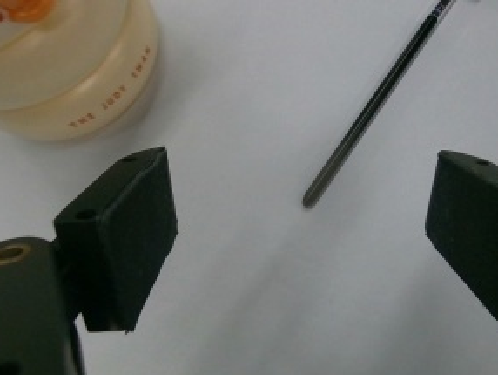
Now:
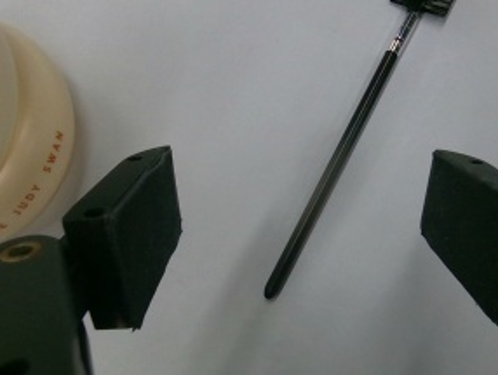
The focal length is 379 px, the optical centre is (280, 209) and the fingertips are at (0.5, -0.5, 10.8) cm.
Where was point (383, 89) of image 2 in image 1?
[416, 55]
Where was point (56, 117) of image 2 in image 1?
[147, 37]
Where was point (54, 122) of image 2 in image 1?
[145, 40]
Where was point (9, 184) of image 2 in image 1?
[99, 84]
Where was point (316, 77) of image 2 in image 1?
[364, 33]
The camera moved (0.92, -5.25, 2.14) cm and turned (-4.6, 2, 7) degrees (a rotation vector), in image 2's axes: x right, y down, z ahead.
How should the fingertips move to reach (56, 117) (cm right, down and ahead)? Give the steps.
Same point in image 1: (147, 37)
Lens distortion: small
With the camera's turn undone = (147, 37) rotated by (4.6, -2, -7) degrees = (103, 16)
Shift in y = 16 - 117 = -101 px
Pixels from centre = 16 - 209 = -193 px
Depth = (focal length * move down - pixels from centre * move ahead) / shift = (379 * (-5.25) - (-193) * 2.14) / (-101) = (-1989.75 - (-413.02)) / (-101) = -1576.73 / (-101) = 15.6 cm
Right of the camera = (x - centre x) * depth / focal length = (56 - 280) * 15.6 / 379 = -9.2 cm
Down from the camera = (y - centre y) * depth / focal length = (117 - 209) * 15.6 / 379 = -3.8 cm
Offset = (right, down, depth) - fingertips = (-9.2, -3.8, 15.6) - (0.5, -0.5, 10.8) = (-9.7, -3.3, 4.8) cm
Would the fingertips close on that exact spot? no
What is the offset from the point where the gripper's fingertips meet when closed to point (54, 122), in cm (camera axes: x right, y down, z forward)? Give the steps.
Same point in image 1: (145, 40)
Lens distortion: small
With the camera's turn undone = (145, 40) rotated by (4.6, -2, -7) degrees = (102, 19)
Shift in y = 19 - 122 = -103 px
Pixels from centre = 19 - 209 = -190 px
Depth = (focal length * move down - pixels from centre * move ahead) / shift = (379 * (-5.25) - (-190) * 2.14) / (-103) = (-1989.75 - (-406.6)) / (-103) = -1583.15 / (-103) = 15.4 cm
Right of the camera = (x - centre x) * depth / focal length = (54 - 280) * 15.4 / 379 = -9.2 cm
Down from the camera = (y - centre y) * depth / focal length = (122 - 209) * 15.4 / 379 = -3.5 cm
Offset = (right, down, depth) - fingertips = (-9.2, -3.5, 15.4) - (0.5, -0.5, 10.8) = (-9.7, -3.0, 4.6) cm
Would the fingertips close on that exact spot? no
